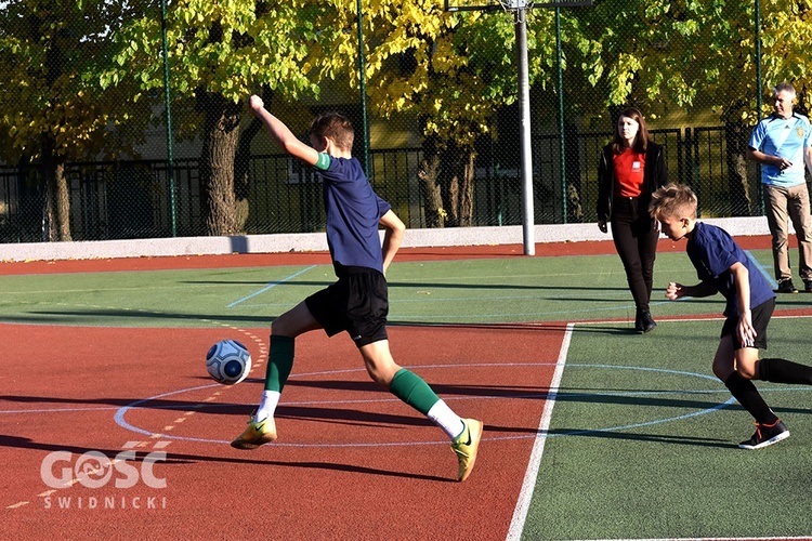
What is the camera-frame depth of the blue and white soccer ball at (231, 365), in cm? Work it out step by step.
Opposite edges: (205, 362), (251, 362)
Actual span across the view ≈ 27.4 cm
Span in pixels = 251 − 205 = 46 px
Focal length ≈ 1300 px
Distance = focal length × actual span / span in pixels = 1300 × 27.4 / 46 = 774.3 cm
